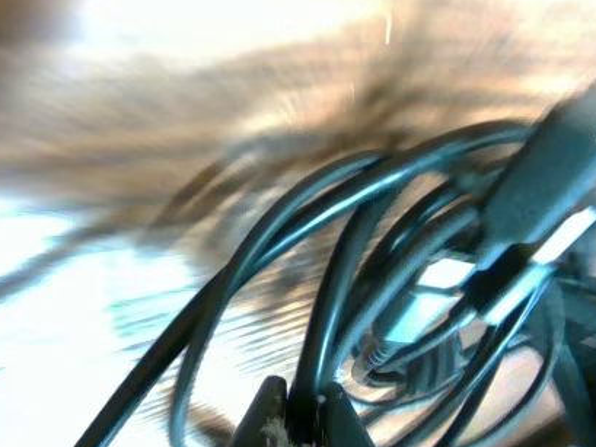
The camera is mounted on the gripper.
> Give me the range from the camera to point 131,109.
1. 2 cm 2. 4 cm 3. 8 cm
3. 8 cm
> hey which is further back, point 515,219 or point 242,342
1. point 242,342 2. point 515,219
1. point 242,342
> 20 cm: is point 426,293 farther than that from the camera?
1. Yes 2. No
2. No
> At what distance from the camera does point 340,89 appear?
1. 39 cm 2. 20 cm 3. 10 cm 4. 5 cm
3. 10 cm
